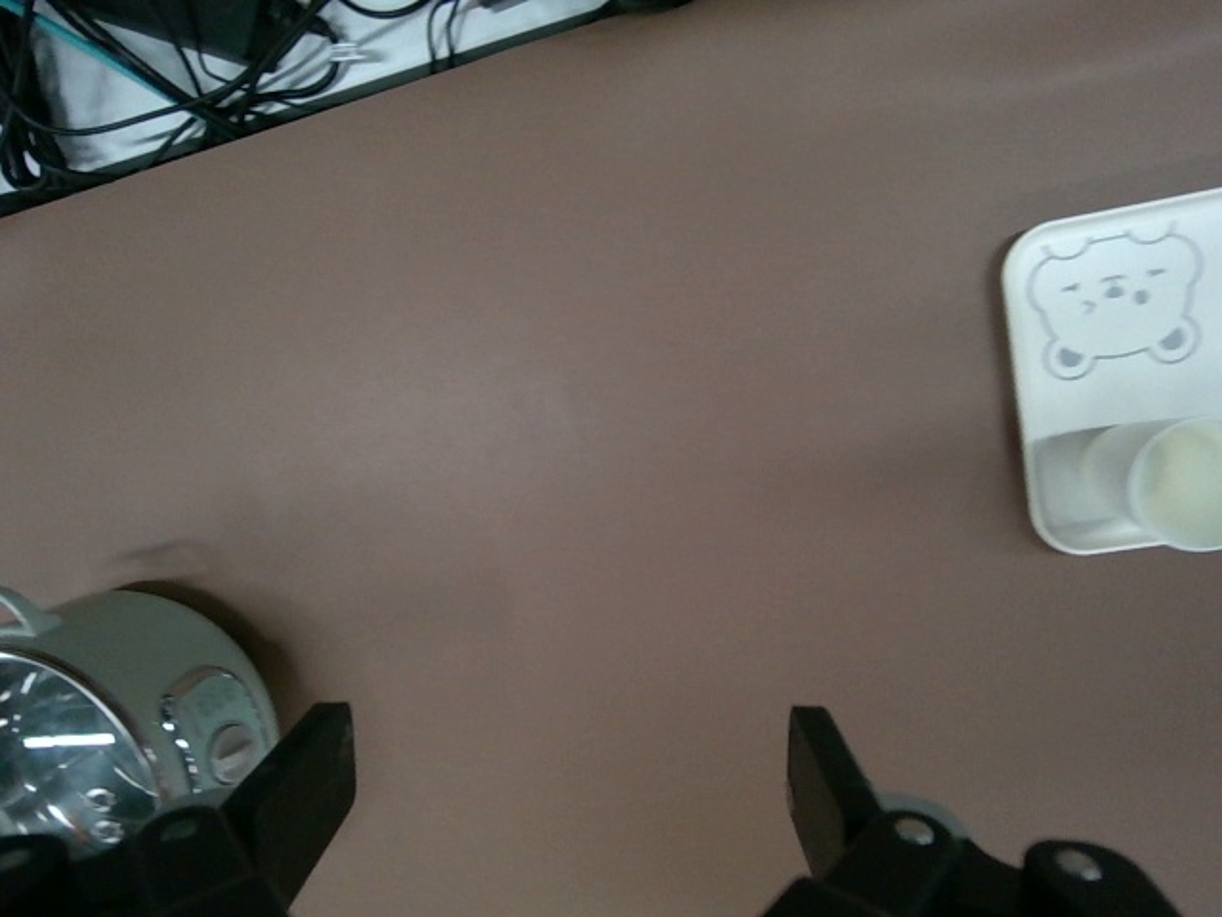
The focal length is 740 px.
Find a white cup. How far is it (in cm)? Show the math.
Location: (1156, 469)
Endpoints: (1152, 423), (1152, 535)
Apparent size = 535 - 423 = 112 px
Physical size ≈ 6.6 cm
Distance from the camera = focal length · physical size / apparent size = 740 · 6.6 / 112 = 43.6 cm
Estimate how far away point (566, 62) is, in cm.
51.7
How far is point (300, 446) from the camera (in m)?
0.583
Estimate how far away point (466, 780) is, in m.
0.598
